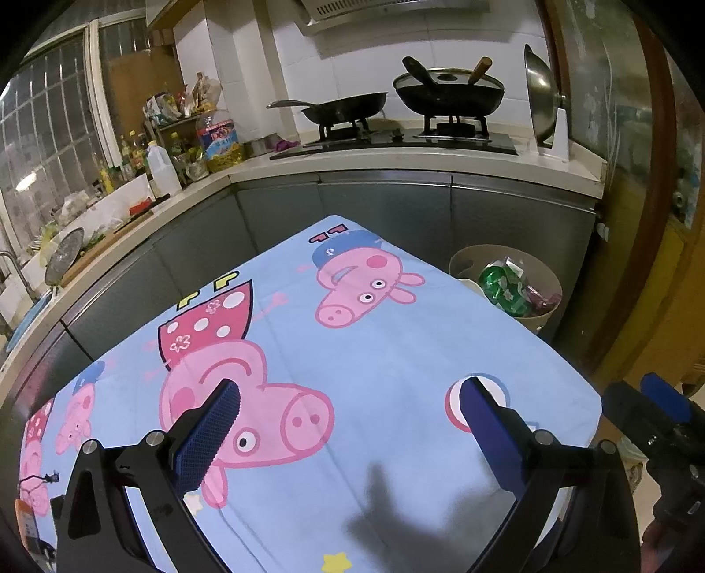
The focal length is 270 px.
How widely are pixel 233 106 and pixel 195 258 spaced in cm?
79.8

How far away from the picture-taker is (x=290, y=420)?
0.859ft

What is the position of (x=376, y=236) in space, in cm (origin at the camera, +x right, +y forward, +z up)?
(5.1, 48.6, 12.0)

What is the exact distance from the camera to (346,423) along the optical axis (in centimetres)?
25.3

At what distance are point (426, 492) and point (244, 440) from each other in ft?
0.631

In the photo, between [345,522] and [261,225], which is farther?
[261,225]

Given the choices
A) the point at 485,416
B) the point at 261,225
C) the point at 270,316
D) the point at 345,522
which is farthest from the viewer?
the point at 261,225

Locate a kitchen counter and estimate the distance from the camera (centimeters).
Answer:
[397, 163], 57.0 centimeters

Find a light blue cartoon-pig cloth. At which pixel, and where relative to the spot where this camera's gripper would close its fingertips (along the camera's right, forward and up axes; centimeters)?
(397, 353), offset (5.7, 17.6, -2.5)

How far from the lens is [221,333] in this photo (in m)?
0.376

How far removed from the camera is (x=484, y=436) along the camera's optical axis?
8.6cm

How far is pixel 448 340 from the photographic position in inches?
12.00

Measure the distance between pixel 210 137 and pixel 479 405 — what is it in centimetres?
122.6

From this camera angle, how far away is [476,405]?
0.096 m

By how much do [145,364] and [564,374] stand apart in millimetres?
611

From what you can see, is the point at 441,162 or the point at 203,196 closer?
the point at 441,162

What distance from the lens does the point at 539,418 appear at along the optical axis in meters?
0.213

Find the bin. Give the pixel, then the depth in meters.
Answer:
[472,260], 0.482 meters

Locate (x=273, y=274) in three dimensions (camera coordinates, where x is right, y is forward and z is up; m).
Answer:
(-0.132, 0.461, 0.048)

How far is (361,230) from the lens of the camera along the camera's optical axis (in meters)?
0.506
